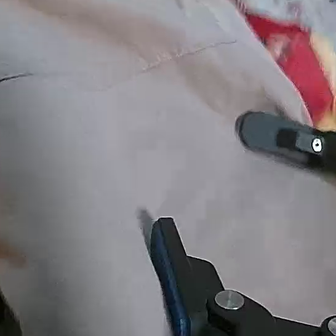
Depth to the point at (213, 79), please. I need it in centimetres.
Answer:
Roughly 17.7 cm.
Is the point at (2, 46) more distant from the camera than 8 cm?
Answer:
Yes.
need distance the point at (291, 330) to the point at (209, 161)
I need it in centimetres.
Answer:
Roughly 9.0 cm.
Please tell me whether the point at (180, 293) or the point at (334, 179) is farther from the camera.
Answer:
The point at (334, 179).
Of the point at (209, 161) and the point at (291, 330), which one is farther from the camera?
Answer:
The point at (209, 161).
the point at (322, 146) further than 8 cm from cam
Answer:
Yes.
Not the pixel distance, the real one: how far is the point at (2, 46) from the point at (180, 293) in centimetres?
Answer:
Roughly 10.3 cm.
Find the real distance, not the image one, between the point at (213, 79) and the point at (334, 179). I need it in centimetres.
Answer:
Roughly 8.3 cm.
